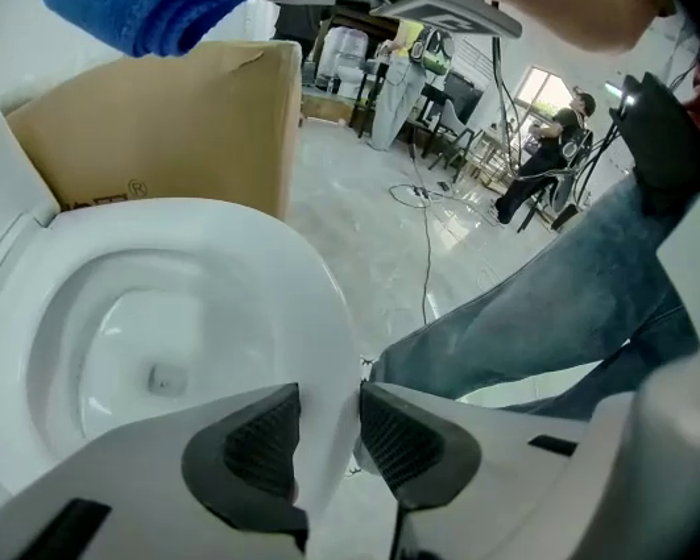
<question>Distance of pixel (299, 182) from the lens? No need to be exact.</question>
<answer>Approx. 1.3m</answer>
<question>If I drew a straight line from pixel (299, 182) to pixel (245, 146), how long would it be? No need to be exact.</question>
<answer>Approx. 1.2m</answer>
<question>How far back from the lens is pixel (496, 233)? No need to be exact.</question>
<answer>Approx. 2.0m</answer>
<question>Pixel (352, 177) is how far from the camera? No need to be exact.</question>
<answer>Approx. 1.6m</answer>
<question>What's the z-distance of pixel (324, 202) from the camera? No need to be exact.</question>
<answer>Approx. 1.3m</answer>
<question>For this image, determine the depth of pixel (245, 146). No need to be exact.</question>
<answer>Approx. 0.2m</answer>
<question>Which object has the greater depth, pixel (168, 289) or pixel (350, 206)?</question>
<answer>Pixel (350, 206)</answer>
